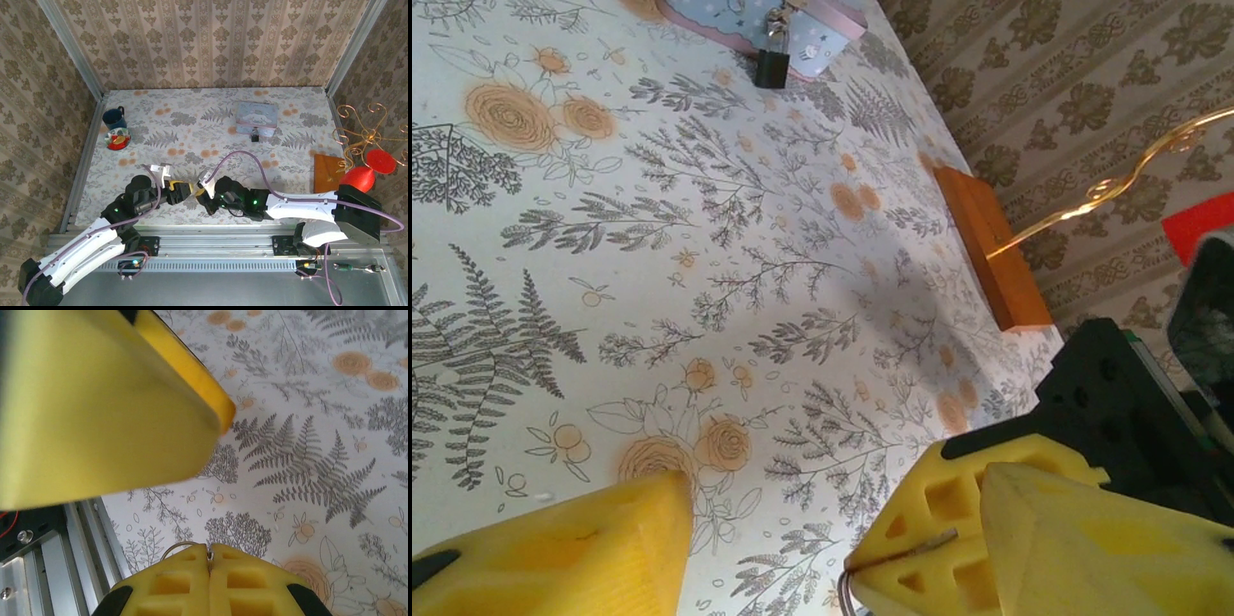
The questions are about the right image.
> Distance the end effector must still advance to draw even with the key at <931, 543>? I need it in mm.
Approximately 14 mm
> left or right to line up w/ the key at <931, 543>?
Right
